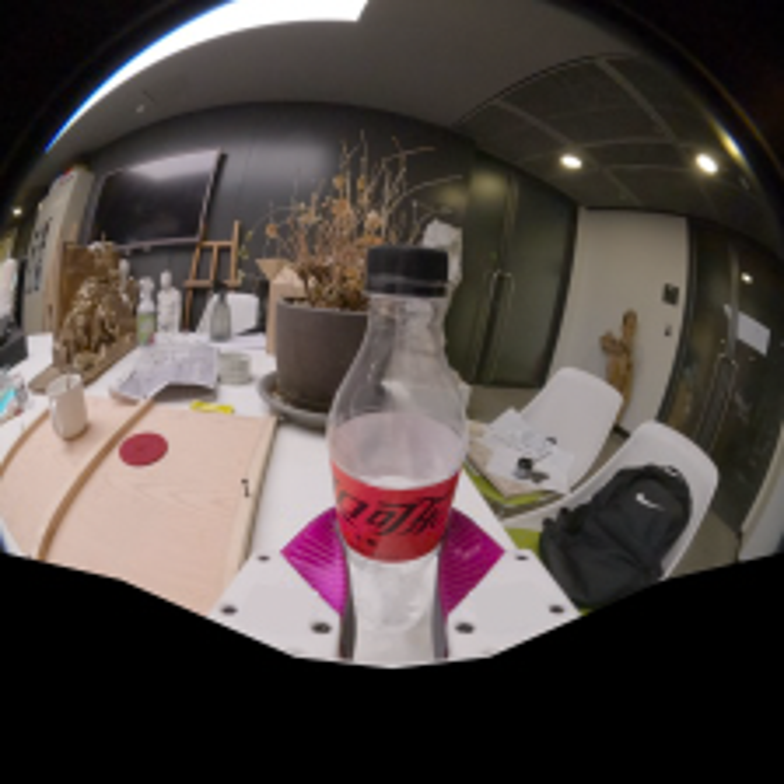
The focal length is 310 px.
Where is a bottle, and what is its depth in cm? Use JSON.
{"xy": [397, 425], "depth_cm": 9.0}
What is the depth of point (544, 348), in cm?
358.5
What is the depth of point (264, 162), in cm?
183.4
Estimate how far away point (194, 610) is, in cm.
15.8
